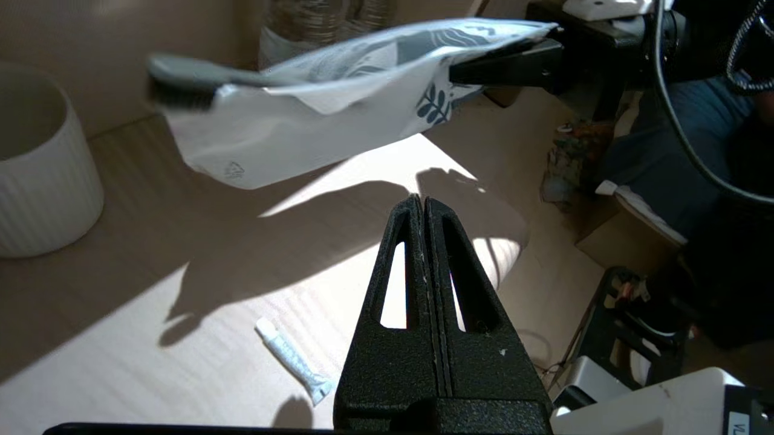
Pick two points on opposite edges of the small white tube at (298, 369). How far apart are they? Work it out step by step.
Physical span ≈ 7.1 cm
Endpoints: (255, 326), (325, 396)
Span in pixels = √((325 − 255)² + (396 − 326)²) = 99 px
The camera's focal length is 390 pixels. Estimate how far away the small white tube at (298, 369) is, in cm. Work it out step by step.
Distance = focal length × physical span ÷ span in pixels = 390 × 7.1 ÷ 99 = 28.0 cm
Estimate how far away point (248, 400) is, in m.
0.262
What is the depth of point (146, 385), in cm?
24.8
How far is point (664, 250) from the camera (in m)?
1.303
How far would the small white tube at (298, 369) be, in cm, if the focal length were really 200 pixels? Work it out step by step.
Distance = focal length × physical span ÷ span in pixels = 200 × 7.1 ÷ 99 = 14.3 cm
